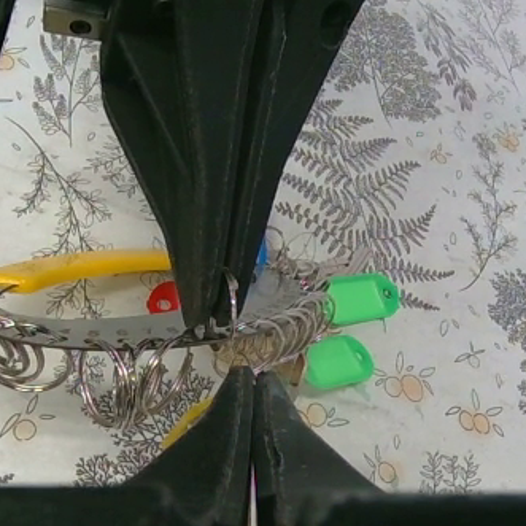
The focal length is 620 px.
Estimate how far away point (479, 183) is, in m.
0.364
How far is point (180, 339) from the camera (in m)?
0.163
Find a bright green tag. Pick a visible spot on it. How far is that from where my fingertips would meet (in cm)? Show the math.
Where the fingertips would meet: at (253, 386), depth ≈ 14.9 cm
Bright green tag: at (340, 361), depth ≈ 25.0 cm
Forward = object depth - fingertip depth = 25.0 - 14.9 = 10.1 cm
Right of the fingertips ≈ 3.4 cm
Down from the fingertips ≈ 0.2 cm
Straight-line distance = √(forward² + right² + down²) = √(10.1² + 3.4² + 0.2²) = 10.7 cm
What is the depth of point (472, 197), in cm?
35.5
